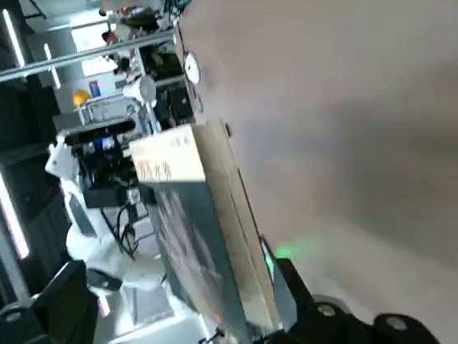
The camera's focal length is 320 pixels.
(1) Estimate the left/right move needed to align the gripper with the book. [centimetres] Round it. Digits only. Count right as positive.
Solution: +2
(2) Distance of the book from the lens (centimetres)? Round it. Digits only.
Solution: 28
